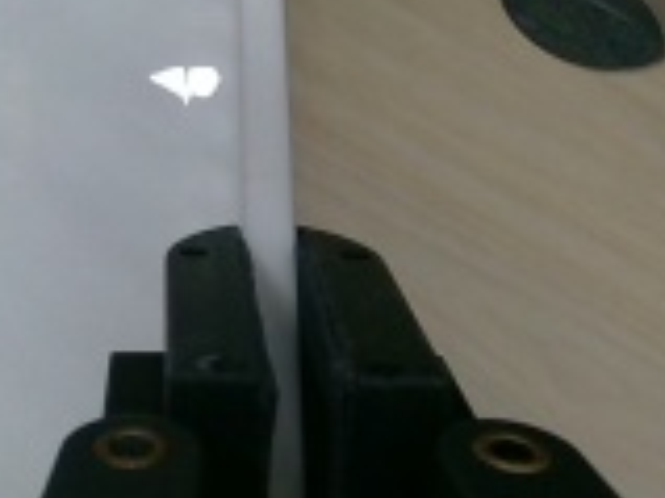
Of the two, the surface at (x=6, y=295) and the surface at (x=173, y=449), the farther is the surface at (x=6, y=295).
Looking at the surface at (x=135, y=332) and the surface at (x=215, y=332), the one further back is the surface at (x=135, y=332).
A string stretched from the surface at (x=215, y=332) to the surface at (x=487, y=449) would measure 24 mm.
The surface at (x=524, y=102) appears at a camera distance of 224 mm.
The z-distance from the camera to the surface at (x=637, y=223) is 215 mm.
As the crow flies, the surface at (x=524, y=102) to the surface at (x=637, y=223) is 37 mm.
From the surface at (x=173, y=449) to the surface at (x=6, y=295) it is 136 mm.
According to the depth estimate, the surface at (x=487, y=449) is 72 mm from the camera.
